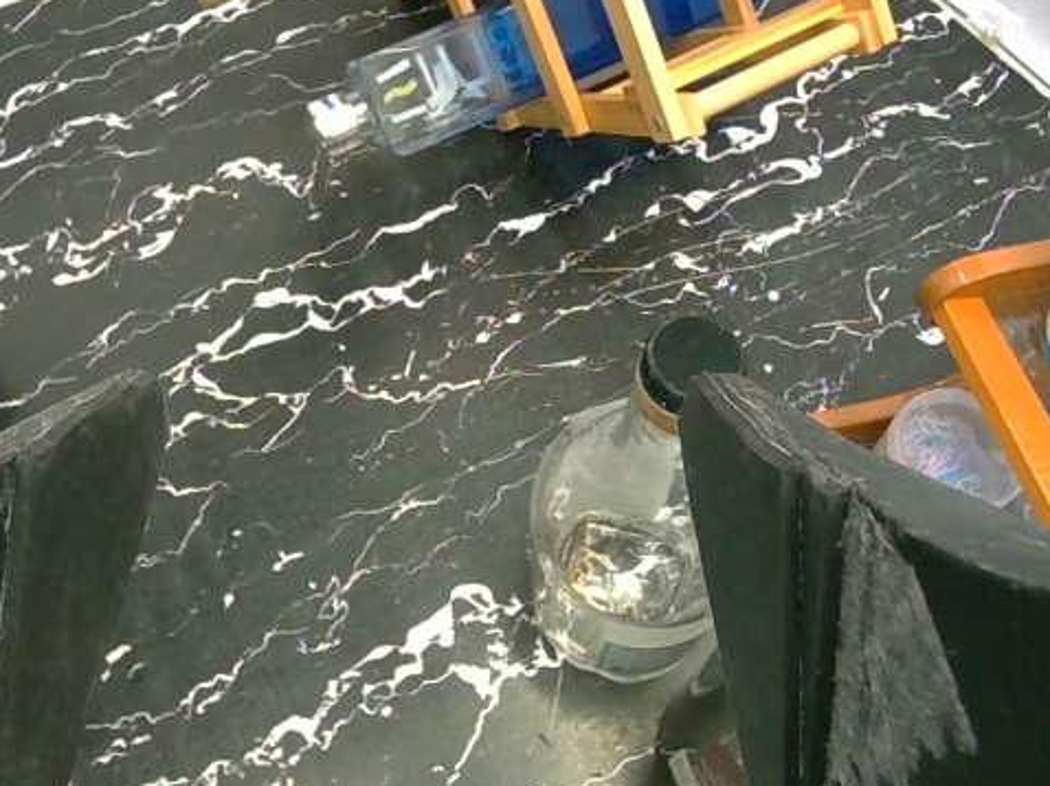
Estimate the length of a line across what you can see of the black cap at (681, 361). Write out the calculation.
Physical span ≈ 2.9 cm
Edge pixels: (642, 388), (728, 330)
Span in the image = √((728 - 642)² + (388 - 330)²) = 104 px
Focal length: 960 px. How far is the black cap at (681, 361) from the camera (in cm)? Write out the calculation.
Distance from the camera = focal length · physical span / span in the image = 960 · 2.9 / 104 = 26.8 cm
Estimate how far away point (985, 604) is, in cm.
6.7
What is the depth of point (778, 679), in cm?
10.7
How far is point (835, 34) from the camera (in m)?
0.454
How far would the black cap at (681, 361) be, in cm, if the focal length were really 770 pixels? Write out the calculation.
Distance from the camera = focal length · physical span / span in the image = 770 · 2.9 / 104 = 21.5 cm
